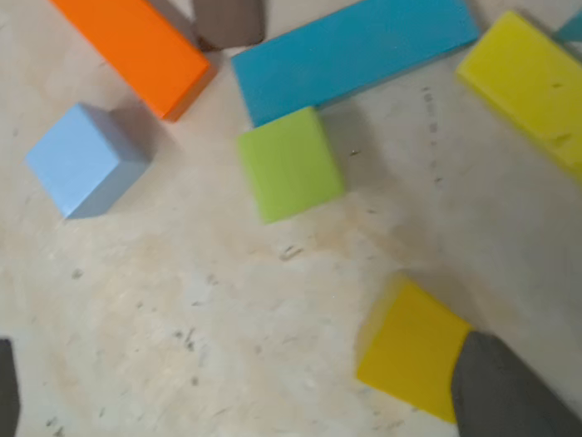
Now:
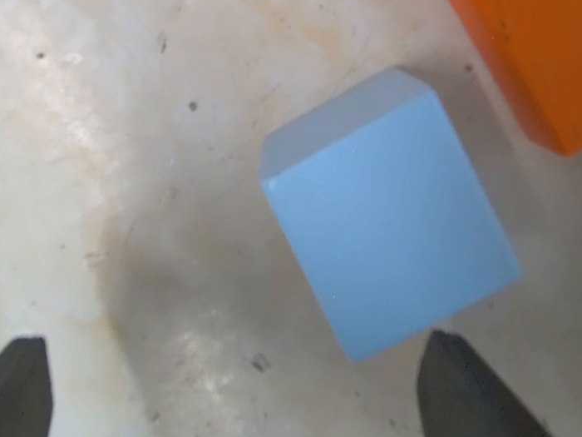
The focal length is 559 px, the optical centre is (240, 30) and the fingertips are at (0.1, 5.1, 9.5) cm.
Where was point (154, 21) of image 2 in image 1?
[12, 125]
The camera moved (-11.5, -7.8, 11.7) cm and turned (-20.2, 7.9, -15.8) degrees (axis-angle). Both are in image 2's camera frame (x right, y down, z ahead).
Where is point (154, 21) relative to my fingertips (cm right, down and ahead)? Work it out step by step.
In image 1: (12, 125)
Lens distortion: small
Corrected for the turn = (12, 125) rotated by (20.2, -7.9, 15.8) degrees = (-81, -157)
Disparity in x = -81 − 154 = -235 px
Pixels from centre = -81 − 240 = -321 px
Depth = (focal length × move right − pixels from centre × move ahead) / disparity = (559 × (-11.5) − (-321) × 11.7) / (-235) = (-6428.5 − (-3755.7)) / (-235) = -2672.8 / (-235) = 11.4 cm
Right of the camera = (x − centre x) × depth / focal length = (154 − 240) × 11.4 / 559 = -1.8 cm
Down from the camera = (y − centre y) × depth / focal length = (21 − 30) × 11.4 / 559 = -0.2 cm
From the fingertips = (right, down, depth) − fingertips = (-1.8, -0.2, 11.4) − (0.1, 5.1, 9.5) = (-1.9, -5.3, 1.9) cm
Would the fingertips close on that exact spot? no
